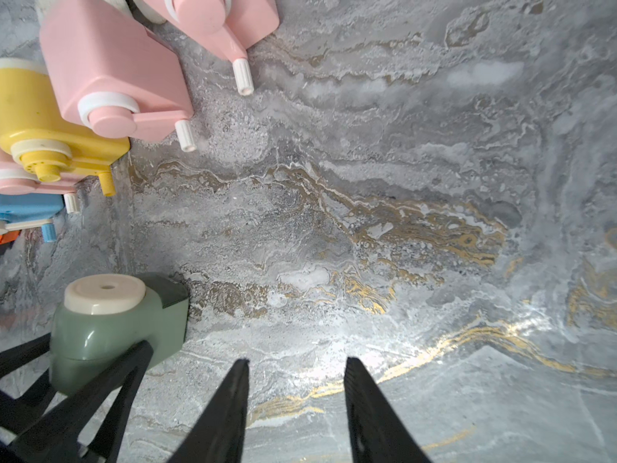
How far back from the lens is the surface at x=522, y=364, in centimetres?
Approximately 14.8 cm.
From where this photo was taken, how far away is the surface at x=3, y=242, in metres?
Approximately 0.334 m.
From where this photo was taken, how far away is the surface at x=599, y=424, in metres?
Approximately 0.138 m.
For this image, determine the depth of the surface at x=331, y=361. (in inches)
Approximately 7.5 in.
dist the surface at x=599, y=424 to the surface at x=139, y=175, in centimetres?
Approximately 36.6 cm.
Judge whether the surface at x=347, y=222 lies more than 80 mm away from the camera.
Yep.
